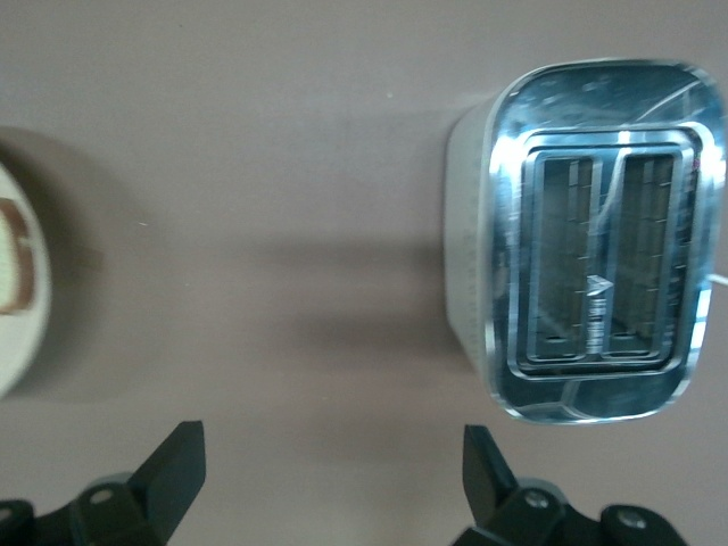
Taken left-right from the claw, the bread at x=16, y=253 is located 0.339 meters to the left.
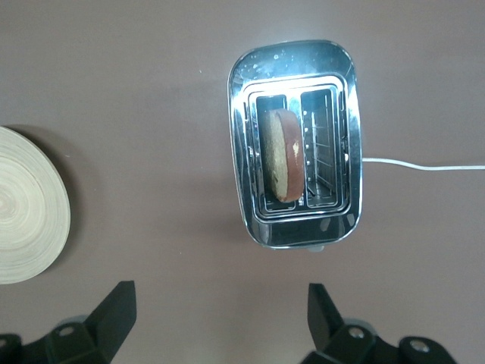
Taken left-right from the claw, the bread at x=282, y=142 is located 0.052 meters to the right.
